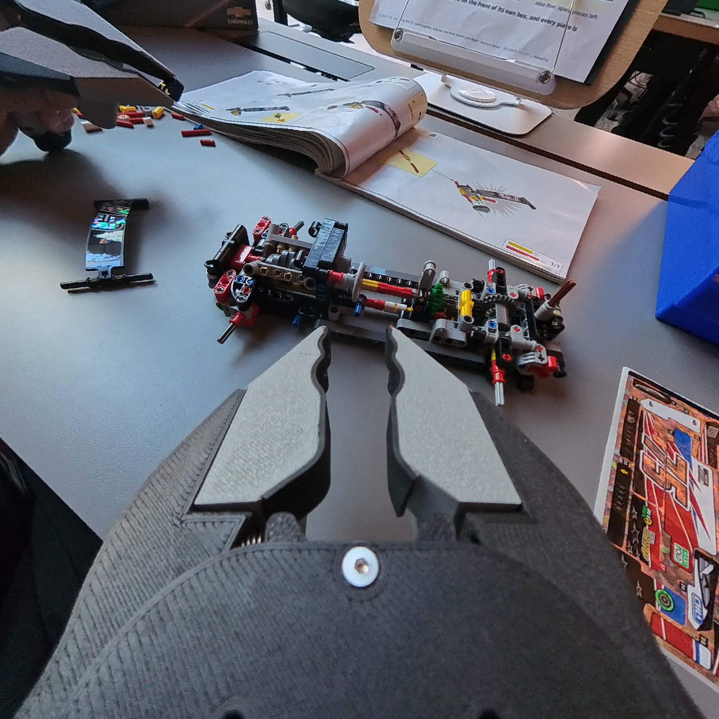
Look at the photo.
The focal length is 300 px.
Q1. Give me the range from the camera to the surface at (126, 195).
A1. Looks like 10.9 inches.

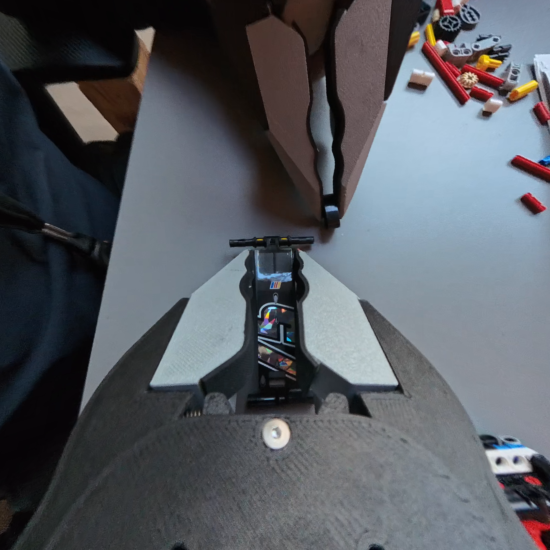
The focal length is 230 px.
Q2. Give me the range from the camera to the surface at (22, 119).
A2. Looks like 6.9 inches.

